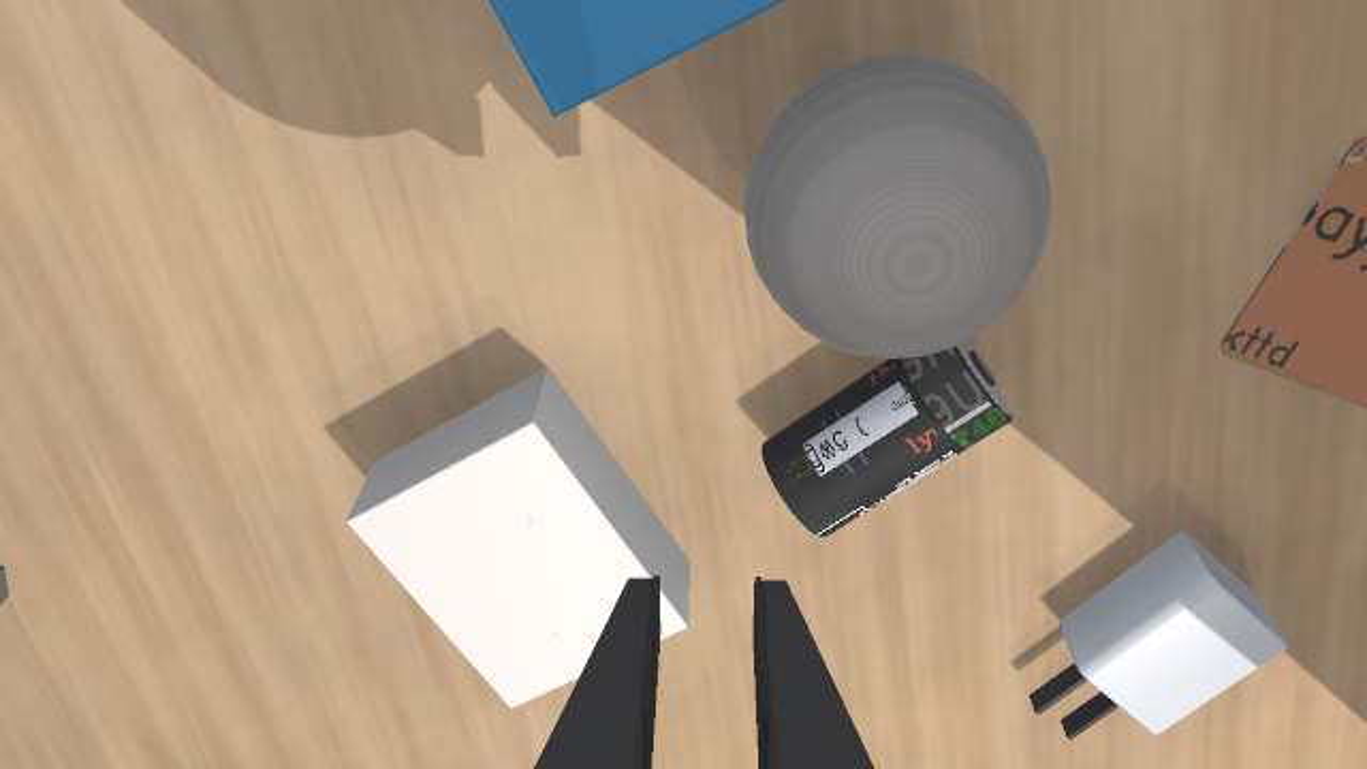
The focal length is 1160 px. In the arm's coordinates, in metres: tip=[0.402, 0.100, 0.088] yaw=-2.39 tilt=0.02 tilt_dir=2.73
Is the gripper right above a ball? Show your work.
Ball: at (898, 206)
Going straight down, the gripper lands at: (706, 322)
Error right in the picture ~ 0.031 m
Error up in the picture ~ 0.046 m
Picture right, in the arm's axes = (cos(yaw), sin(yaw)) = (cos(-2.39), sin(-2.39)) = (-0.731, -0.683)
Picture up, in the arm's axes = (-sin(yaw), cos(yaw)) = (0.683, -0.731)
Move = error right * picture right + error up * picture up = 0.031 * (-0.731, -0.683) + 0.046 * (0.683, -0.731) = (0.009, -0.055) m
Target = tip + move = (0.402, 0.100) + (0.009, -0.055) = (0.411, 0.045) m
Length of the move = sqrt(0.009**2 + (-0.055)**2) = 0.056 m
Lined up (within 0.02 m)? 0.056 >= 0.02, so no
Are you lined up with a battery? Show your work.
Battery: at (883, 434)
Going straight down, the gripper lands at: (706, 322)
Error right in the picture ~ 0.037 m
Error up in the picture ~ -0.014 m
Picture right, in the arm's axes = (cos(yaw), sin(yaw)) = (cos(-2.39), sin(-2.39)) = (-0.731, -0.683)
Picture up, in the arm's axes = (-sin(yaw), cos(yaw)) = (0.683, -0.731)
Move = error right * picture right + error up * picture up = 0.037 * (-0.731, -0.683) + (-0.014) * (0.683, -0.731) = (-0.037, -0.015) m
Target = tip + move = (0.402, 0.100) + (-0.037, -0.015) = (0.365, 0.085) m
Length of the move = sqrt((-0.037)**2 + (-0.015)**2) = 0.040 m
Lined up (within 0.02 m)? 0.040 >= 0.02, so no
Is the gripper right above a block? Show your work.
Block: at (517, 537)
Going straight down, the gripper lands at: (706, 322)
Error right in the picture ~ -0.042 m
Error up in the picture ~ -0.042 m
Picture right, in the arm's axes = (cos(yaw), sin(yaw)) = (cos(-2.39), sin(-2.39)) = (-0.731, -0.683)
Picture up, in the arm's axes = (-sin(yaw), cos(yaw)) = (0.683, -0.731)
Move = error right * picture right + error up * picture up = -0.042 * (-0.731, -0.683) + (-0.042) * (0.683, -0.731) = (0.002, 0.059) m
Target = tip + move = (0.402, 0.100) + (0.002, 0.059) = (0.404, 0.159) m
Length of the move = sqrt(0.002**2 + 0.059**2) = 0.059 m
Lined up (within 0.02 m)? 0.059 >= 0.02, so no
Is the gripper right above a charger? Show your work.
Charger: at (1163, 639)
Going straight down, the gripper lands at: (706, 322)
Error right in the picture ~ 0.109 m
Error up in the picture ~ -0.072 m
Picture right, in the arm's axes = (cos(yaw), sin(yaw)) = (cos(-2.39), sin(-2.39)) = (-0.731, -0.683)
Picture up, in the arm's axes = (-sin(yaw), cos(yaw)) = (0.683, -0.731)
Move = error right * picture right + error up * picture up = 0.109 * (-0.731, -0.683) + (-0.072) * (0.683, -0.731) = (-0.129, -0.022) m
Target = tip + move = (0.402, 0.100) + (-0.129, -0.022) = (0.273, 0.078) m
Length of the move = sqrt((-0.129)**2 + (-0.022)**2) = 0.131 m
Lined up (within 0.02 m)? 0.131 >= 0.02, so no
